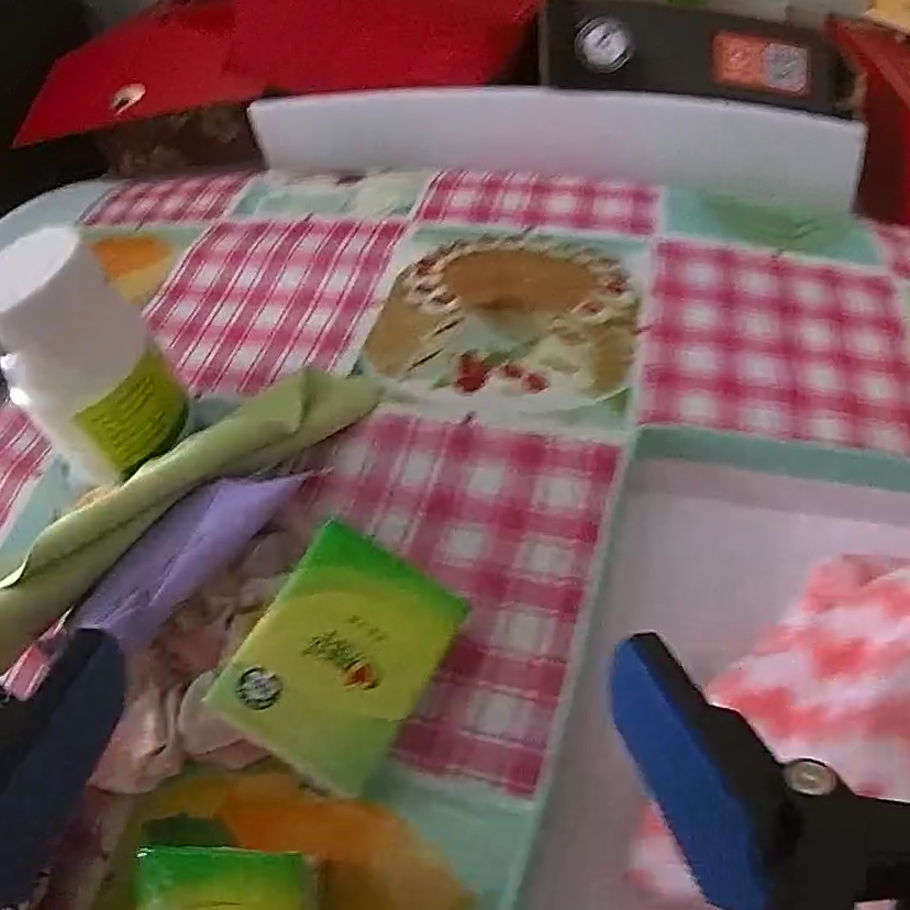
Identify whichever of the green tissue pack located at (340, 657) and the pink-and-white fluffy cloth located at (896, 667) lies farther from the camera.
green tissue pack
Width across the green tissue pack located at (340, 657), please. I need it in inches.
1.8
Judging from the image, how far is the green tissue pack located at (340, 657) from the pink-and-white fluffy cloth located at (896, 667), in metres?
0.135
